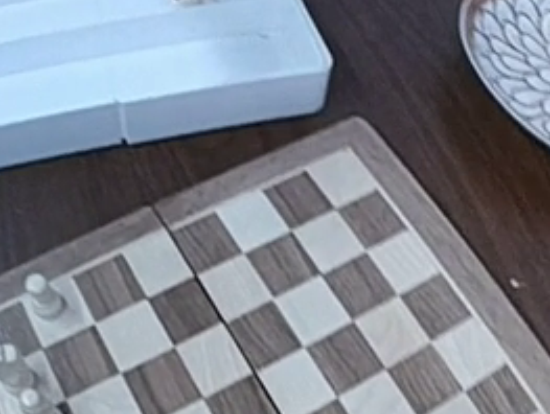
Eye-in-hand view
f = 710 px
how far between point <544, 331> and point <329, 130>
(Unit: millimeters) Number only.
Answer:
175
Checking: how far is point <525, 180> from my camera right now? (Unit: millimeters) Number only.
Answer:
454
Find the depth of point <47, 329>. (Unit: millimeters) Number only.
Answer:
343
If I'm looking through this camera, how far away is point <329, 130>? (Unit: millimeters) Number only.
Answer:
431
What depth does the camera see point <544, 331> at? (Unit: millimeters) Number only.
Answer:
394
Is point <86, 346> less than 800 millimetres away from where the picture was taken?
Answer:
Yes.
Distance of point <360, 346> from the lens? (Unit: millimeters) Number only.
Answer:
353
